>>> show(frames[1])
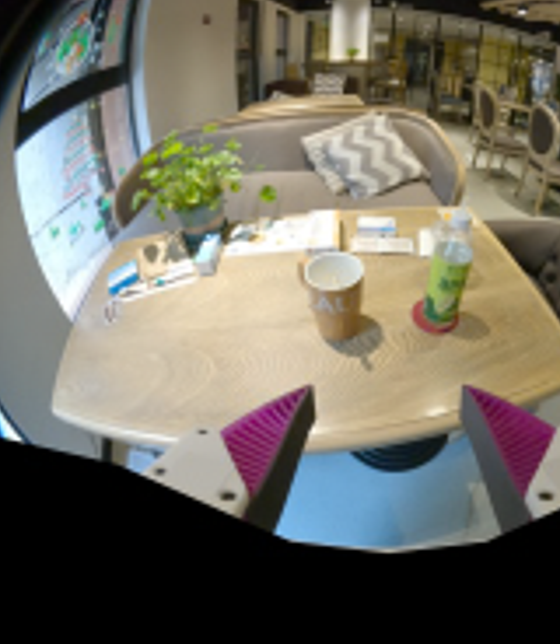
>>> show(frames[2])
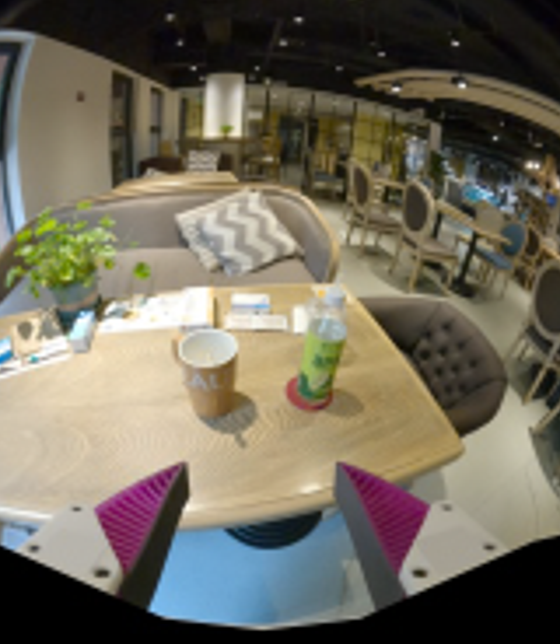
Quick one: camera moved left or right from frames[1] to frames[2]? right
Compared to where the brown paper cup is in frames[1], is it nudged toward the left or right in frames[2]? left
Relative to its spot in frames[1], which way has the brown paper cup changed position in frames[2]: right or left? left
